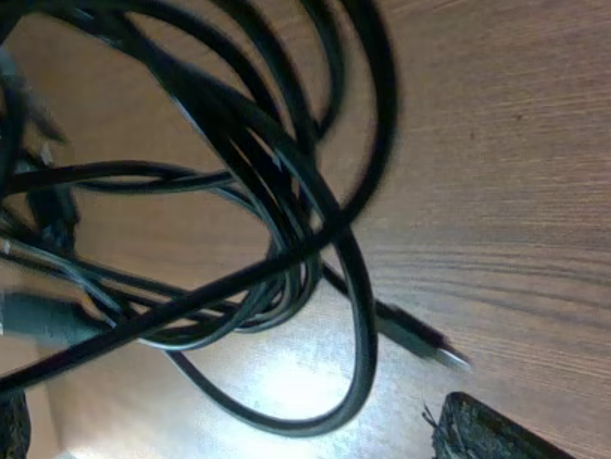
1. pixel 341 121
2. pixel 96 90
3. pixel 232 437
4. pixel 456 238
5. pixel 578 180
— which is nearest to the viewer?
pixel 578 180

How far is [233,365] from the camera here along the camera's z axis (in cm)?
44.4

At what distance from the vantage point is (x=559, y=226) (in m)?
0.255

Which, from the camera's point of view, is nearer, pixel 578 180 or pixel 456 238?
pixel 578 180

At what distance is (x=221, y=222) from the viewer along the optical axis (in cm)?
41.4

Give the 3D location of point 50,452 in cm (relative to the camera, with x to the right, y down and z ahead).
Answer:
(-46.9, 41.1, 82.9)

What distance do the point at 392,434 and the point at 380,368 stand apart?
4.8 centimetres

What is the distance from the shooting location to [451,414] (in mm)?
93

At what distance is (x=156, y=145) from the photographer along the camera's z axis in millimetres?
453

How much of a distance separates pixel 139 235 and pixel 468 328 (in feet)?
1.137

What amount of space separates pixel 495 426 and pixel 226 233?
0.347 metres

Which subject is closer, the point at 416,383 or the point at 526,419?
the point at 526,419

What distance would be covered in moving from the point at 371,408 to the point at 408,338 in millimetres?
68

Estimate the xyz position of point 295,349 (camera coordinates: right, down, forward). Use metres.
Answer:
(-0.009, 0.095, 0.388)

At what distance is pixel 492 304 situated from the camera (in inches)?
11.12

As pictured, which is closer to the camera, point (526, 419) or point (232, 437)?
point (526, 419)

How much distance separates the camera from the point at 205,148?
40.8cm

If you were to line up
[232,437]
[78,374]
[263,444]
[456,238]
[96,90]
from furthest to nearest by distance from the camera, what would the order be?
[78,374]
[96,90]
[232,437]
[263,444]
[456,238]

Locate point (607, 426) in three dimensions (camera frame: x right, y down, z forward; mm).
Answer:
(147, 97, 259)

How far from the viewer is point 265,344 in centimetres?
41.0

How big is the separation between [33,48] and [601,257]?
0.640 metres

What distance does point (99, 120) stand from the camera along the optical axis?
509 mm

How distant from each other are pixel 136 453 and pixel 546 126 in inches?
24.10
